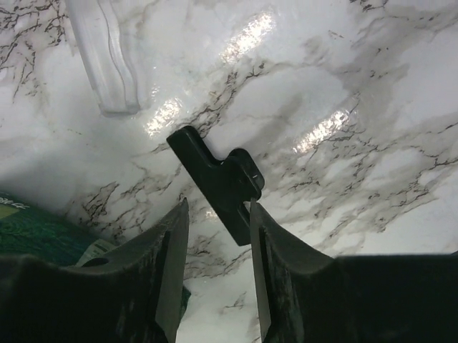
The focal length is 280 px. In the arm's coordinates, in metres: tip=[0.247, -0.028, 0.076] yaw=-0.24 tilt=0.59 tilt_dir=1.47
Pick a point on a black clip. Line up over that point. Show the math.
Black clip: at (231, 181)
Where the gripper would land: (228, 181)
Gap right in the image ~ 0.002 m
Gap up in the image ~ 0.000 m
Image right, in the arm's axes = (cos(yaw), sin(yaw)) = (cos(-0.24), sin(-0.24)) = (0.971, -0.238)
Image up, in the arm's axes = (-sin(yaw), cos(yaw)) = (0.238, 0.971)
Move = gap right * image right + gap up * image up = 0.002 * (0.971, -0.238) + 0.000 * (0.238, 0.971) = (0.002, 0.000) m
New position = tip + move = (0.247, -0.028) + (0.002, 0.000) = (0.249, -0.028) m
Distance to move = sqrt(0.002**2 + 0.000**2) = 0.002 m
Lined up before the move (within 0.02 m)? 0.002 < 0.02, so yes
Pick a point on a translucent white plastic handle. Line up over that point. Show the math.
Translucent white plastic handle: at (93, 17)
Where the gripper would land: (228, 181)
Gap right in the image ~ -0.087 m
Gap up in the image ~ 0.108 m
Image right, in the arm's axes = (cos(yaw), sin(yaw)) = (cos(-0.24), sin(-0.24)) = (0.971, -0.238)
Image up, in the arm's axes = (-sin(yaw), cos(yaw)) = (0.238, 0.971)
Move = gap right * image right + gap up * image up = -0.087 * (0.971, -0.238) + 0.108 * (0.238, 0.971) = (-0.059, 0.126) m
New position = tip + move = (0.247, -0.028) + (-0.059, 0.126) = (0.188, 0.098) m
Distance to move = sqrt((-0.059)**2 + 0.126**2) = 0.139 m
Lined up before the move (within 0.02 m)? 0.139 >= 0.02, so no
